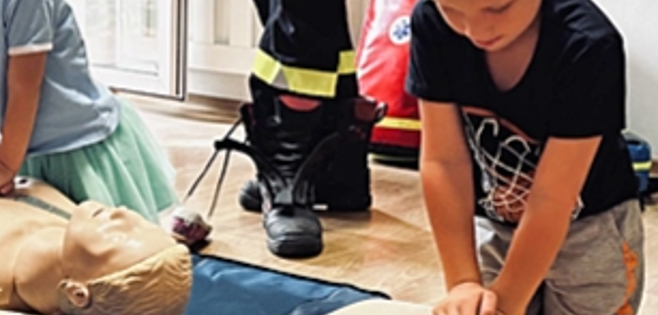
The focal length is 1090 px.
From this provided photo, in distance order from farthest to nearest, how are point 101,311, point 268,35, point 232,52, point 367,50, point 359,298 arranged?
1. point 232,52
2. point 367,50
3. point 268,35
4. point 359,298
5. point 101,311

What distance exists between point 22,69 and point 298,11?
515 mm

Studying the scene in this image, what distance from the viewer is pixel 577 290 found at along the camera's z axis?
1.20 metres

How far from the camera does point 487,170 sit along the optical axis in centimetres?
122

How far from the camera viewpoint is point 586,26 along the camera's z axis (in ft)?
3.44

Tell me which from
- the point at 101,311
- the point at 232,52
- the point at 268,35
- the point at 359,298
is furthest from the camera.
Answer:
the point at 232,52

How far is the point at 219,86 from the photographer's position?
339 cm

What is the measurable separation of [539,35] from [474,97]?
10 centimetres

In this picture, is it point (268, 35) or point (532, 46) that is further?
point (268, 35)

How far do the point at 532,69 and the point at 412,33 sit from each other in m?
0.14

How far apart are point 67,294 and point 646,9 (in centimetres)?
180

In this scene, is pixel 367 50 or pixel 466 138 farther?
pixel 367 50

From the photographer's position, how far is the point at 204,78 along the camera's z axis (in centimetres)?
342

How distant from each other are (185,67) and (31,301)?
6.21 feet

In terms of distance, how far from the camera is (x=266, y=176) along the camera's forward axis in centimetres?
197

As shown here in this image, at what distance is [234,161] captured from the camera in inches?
103

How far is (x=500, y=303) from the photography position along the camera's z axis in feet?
3.43

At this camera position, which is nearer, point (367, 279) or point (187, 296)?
point (187, 296)

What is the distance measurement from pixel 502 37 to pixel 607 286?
0.34m

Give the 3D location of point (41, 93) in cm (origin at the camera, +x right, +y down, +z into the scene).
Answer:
(-43, -10, 167)

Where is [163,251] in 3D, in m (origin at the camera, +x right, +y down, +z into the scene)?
(-0.19, 0.11, 1.31)

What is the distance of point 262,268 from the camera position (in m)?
1.70

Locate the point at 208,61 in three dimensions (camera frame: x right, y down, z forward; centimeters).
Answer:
(-37, -30, 338)
